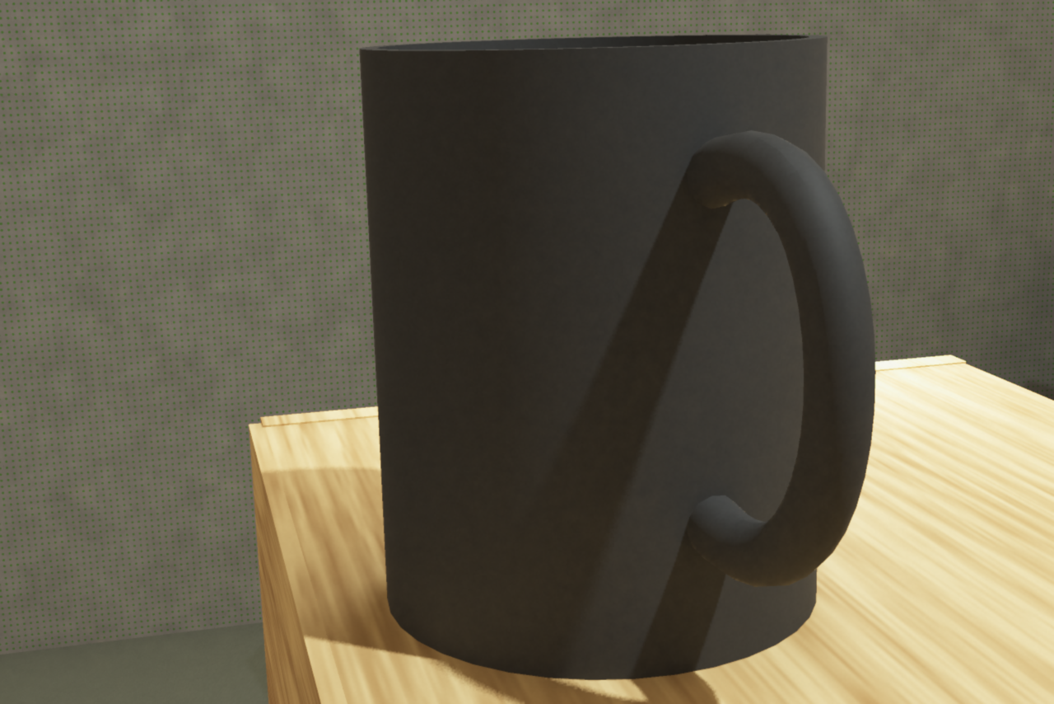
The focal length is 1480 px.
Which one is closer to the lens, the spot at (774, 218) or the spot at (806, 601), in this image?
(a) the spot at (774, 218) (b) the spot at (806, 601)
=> (a)
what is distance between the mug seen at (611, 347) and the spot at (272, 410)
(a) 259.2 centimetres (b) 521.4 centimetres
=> (a)
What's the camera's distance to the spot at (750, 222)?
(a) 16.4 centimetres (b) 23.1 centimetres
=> (b)
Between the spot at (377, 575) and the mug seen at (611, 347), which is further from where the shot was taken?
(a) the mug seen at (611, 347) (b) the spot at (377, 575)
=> (b)
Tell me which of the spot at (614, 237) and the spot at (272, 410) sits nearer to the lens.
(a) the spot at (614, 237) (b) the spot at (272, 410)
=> (a)
